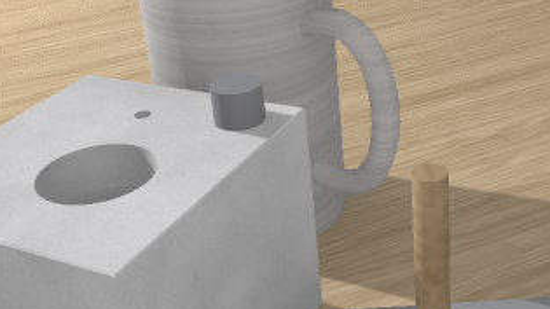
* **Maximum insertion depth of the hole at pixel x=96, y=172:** 1.5 cm
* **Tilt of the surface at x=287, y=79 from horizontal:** 90°
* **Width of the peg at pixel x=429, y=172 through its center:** 0.9 cm
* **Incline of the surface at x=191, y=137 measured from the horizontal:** 0°
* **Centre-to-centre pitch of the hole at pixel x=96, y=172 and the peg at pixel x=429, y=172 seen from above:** 9.4 cm
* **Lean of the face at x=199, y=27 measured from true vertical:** 0°
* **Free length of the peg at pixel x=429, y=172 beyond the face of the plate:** 7.0 cm
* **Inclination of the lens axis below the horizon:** 28°
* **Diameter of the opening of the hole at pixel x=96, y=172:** 3.5 cm
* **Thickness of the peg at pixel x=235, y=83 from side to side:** 1.6 cm
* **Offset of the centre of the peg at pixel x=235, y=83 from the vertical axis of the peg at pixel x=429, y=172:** 7.3 cm
